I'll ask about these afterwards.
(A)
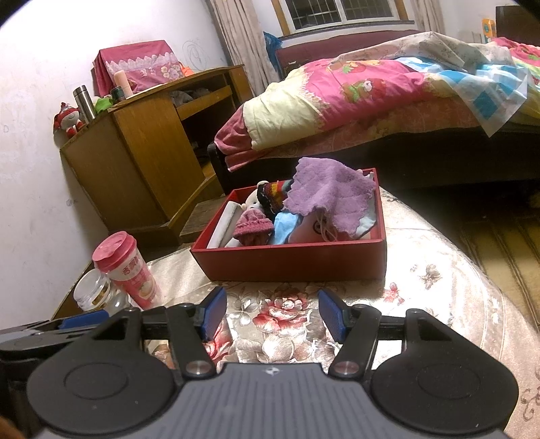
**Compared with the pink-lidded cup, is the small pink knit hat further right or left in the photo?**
right

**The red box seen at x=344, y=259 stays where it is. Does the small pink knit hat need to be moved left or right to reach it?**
right

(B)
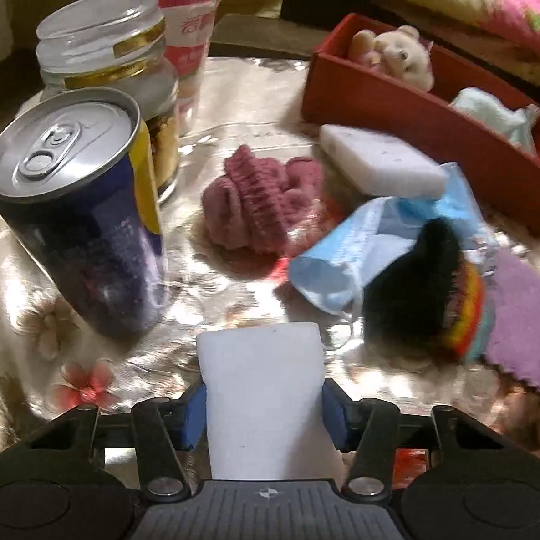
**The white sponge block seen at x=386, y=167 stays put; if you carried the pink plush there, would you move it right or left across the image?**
right

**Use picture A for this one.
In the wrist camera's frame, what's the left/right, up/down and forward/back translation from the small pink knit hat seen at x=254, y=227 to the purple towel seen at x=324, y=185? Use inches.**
right 3.8, then up 2.2, then back 1.1

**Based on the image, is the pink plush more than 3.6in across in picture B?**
Nope

